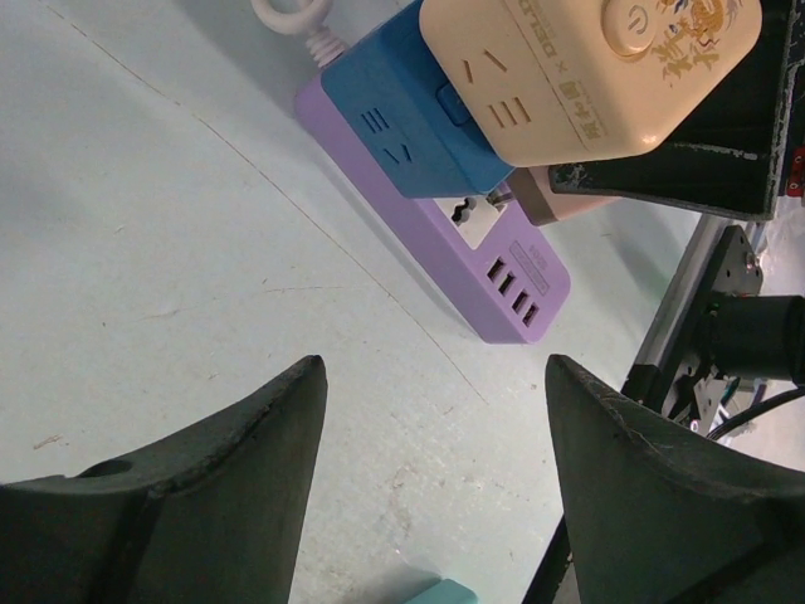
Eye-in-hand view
From the end effector fingertips to the beige cube adapter at (582, 74) it is 3 inches.
From the look of it, the purple power strip is 10 inches from the camera.
Horizontally, the purple power strip is offset from the gripper to the right.
